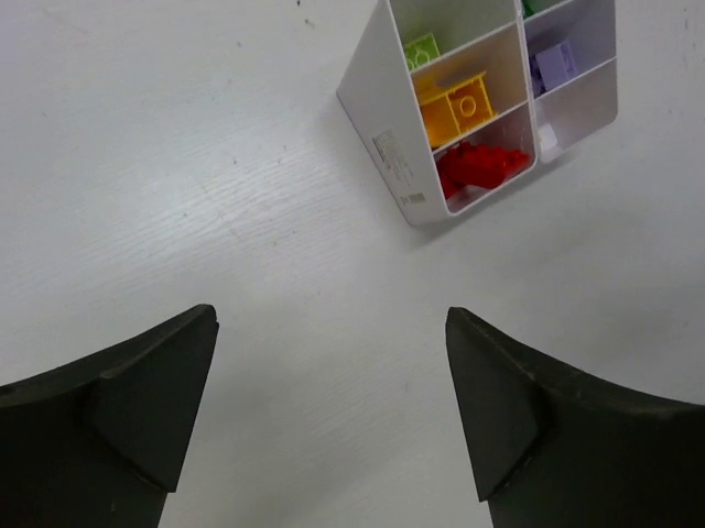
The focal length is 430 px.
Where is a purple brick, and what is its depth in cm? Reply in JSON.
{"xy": [552, 59], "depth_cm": 35.5}
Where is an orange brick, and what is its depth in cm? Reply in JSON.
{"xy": [456, 105], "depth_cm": 30.0}
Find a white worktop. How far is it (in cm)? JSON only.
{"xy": [166, 166], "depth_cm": 33.9}
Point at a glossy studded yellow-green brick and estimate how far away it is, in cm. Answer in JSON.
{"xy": [420, 53], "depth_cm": 34.5}
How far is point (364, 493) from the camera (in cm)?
36.5
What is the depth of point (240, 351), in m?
0.346
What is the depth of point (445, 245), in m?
0.396
